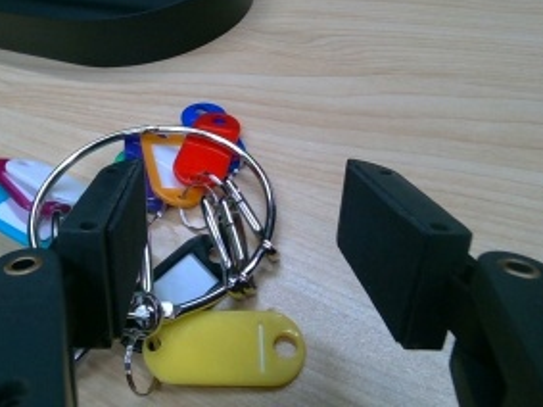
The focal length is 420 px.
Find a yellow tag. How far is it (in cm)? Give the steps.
Pixel: (223, 348)
Edges: (144, 349), (304, 349)
Size in pixels = 304 - 144 = 160 px
True size ≈ 4.7 cm
Distance from the camera = focal length · true size / size in pixels = 420 · 4.7 / 160 = 12.3 cm
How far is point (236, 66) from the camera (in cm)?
22.8
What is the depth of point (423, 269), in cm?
7.0
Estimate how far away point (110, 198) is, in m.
0.08
